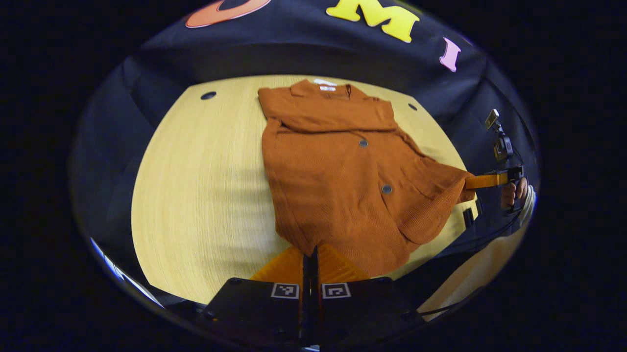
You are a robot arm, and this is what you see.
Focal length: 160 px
[request] the surface at (x=217, y=157) further than 40cm from cam
[reply] no
[request] What's the range from the camera to the surface at (x=225, y=137)?
[reply] about 29cm
[request] Please give distance of the surface at (x=383, y=77) from the surface at (x=225, y=137).
[reply] about 68cm
[request] Find the distance between the surface at (x=335, y=261) and the camera.
[reply] about 10cm
[request] I'd like the distance from the camera to the surface at (x=270, y=284).
[reply] about 7cm
[request] how far is it the surface at (x=270, y=284) to the surface at (x=217, y=157)
[reply] about 28cm
[request] how much further is the surface at (x=295, y=270) than the surface at (x=249, y=287) from the cam
[reply] about 3cm
[request] So how far is the surface at (x=295, y=270) from the surface at (x=335, y=261)?
[reply] about 3cm
